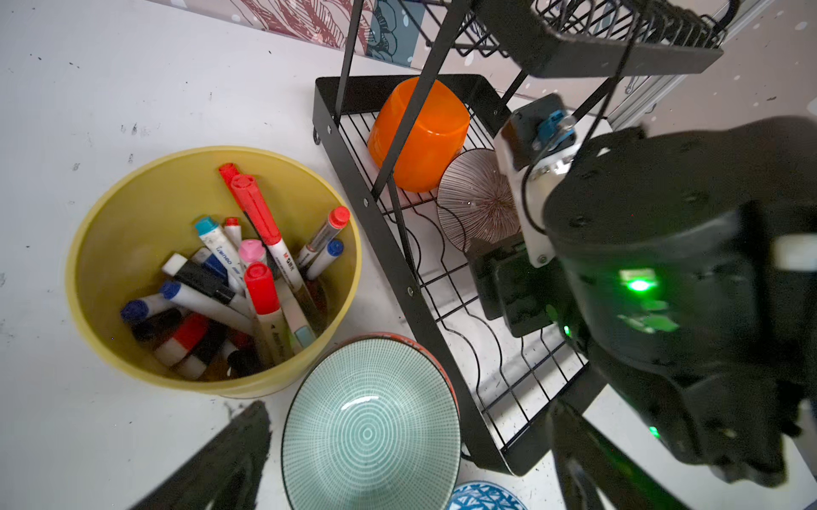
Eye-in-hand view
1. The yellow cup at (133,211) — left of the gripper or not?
Yes
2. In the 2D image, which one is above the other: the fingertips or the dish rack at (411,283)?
The dish rack at (411,283)
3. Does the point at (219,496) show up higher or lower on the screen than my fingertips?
Lower
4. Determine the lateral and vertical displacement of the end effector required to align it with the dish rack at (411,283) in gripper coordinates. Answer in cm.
right: 0.7 / down: 5.7
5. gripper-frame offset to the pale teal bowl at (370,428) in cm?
left: 2.6 / down: 12.8 / forward: 7.9
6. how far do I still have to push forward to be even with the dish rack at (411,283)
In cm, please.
16.1
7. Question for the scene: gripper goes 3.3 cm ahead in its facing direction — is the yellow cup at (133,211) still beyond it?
Yes
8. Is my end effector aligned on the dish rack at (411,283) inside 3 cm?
No
